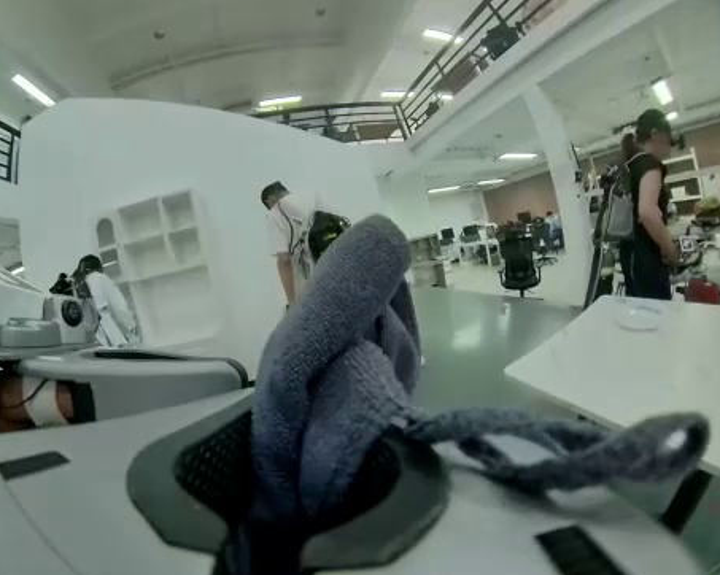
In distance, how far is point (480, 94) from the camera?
8.159ft

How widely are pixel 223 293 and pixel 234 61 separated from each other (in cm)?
571.5

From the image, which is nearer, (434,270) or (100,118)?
(100,118)

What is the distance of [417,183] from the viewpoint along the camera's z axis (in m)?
5.795

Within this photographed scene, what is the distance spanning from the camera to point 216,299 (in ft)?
5.441

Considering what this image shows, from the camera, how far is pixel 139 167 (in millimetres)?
1345

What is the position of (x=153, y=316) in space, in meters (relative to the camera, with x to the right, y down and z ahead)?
(-1.637, 0.264, 1.480)

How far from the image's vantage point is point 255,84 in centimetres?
463.5

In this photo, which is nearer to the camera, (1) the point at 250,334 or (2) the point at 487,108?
(1) the point at 250,334

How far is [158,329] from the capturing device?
4.907 ft

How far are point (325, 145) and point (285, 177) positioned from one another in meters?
0.557

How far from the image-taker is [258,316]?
6.174 ft

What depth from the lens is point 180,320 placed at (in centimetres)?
158.2

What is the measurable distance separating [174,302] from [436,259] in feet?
17.046

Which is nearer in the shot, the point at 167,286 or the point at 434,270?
the point at 167,286

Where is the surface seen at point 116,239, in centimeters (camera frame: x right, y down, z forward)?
(-188.8, -37.8, 126.7)

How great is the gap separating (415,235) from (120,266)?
18.119 ft
